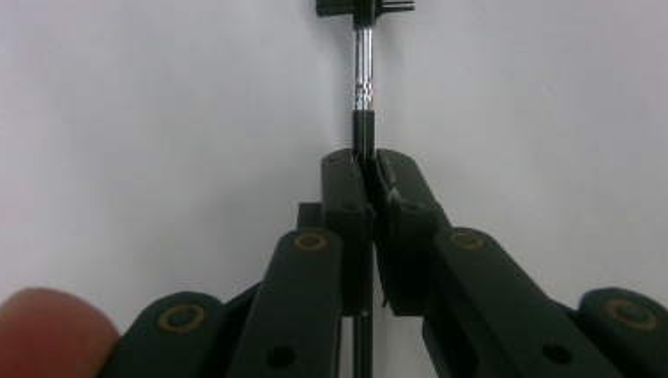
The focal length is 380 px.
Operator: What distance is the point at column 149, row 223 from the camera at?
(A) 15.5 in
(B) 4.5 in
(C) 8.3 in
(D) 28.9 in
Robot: B
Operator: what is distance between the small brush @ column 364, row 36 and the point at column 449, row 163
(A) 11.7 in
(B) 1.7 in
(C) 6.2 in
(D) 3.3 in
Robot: B
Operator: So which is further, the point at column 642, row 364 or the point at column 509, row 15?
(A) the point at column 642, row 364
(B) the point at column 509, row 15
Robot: B
